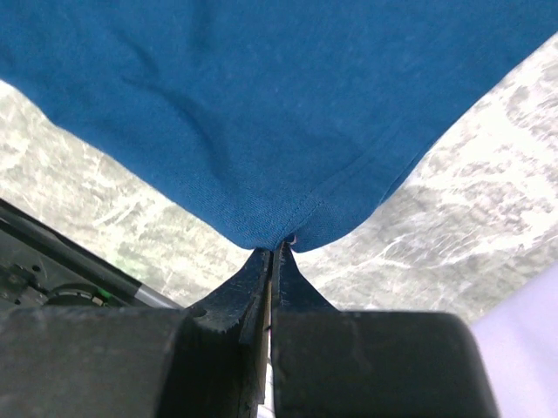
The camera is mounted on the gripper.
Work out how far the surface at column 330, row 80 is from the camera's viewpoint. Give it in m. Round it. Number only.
0.20
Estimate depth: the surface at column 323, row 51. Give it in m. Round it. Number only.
0.20
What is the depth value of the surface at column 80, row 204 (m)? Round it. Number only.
0.24
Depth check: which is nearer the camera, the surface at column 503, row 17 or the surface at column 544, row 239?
surface at column 503, row 17
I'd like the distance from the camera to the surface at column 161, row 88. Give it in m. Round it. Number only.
0.21
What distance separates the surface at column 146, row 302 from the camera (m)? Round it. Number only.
0.28
